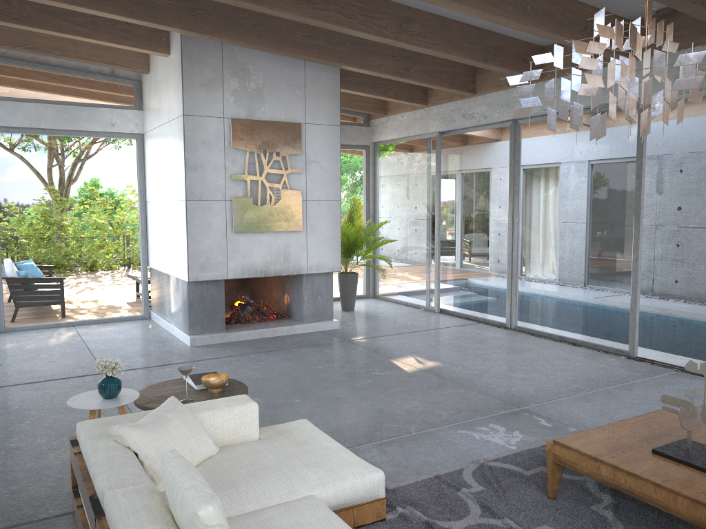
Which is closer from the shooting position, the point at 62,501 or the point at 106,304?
the point at 62,501

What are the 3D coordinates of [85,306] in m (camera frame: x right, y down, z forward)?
(-3.76, 0.59, 8.58)

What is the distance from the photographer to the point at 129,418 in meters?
3.29

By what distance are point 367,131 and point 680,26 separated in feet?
18.3

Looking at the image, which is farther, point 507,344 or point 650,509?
point 507,344

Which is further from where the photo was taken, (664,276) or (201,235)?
(664,276)

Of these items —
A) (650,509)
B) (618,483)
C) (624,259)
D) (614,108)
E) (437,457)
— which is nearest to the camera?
(614,108)

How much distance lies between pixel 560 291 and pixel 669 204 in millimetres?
4444

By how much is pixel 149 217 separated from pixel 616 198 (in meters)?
6.10

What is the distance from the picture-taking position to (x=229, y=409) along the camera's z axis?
11.5ft

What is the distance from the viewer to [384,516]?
3.19 meters

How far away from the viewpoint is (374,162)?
10.7 meters

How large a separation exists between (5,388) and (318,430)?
11.5ft

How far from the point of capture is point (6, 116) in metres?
7.86

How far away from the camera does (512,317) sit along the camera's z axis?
8120 mm

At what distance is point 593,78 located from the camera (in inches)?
89.3

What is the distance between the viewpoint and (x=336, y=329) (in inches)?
321

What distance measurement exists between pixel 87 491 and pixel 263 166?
5.25 meters

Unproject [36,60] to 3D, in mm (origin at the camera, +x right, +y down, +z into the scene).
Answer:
(-4158, -2689, 8043)

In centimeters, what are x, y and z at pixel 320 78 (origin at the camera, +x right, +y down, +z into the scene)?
(-42, -236, 776)

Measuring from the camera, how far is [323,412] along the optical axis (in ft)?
16.0

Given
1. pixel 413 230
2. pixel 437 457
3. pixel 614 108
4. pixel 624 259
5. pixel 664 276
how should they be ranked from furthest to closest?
pixel 664 276 → pixel 413 230 → pixel 624 259 → pixel 437 457 → pixel 614 108

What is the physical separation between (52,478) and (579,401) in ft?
13.1
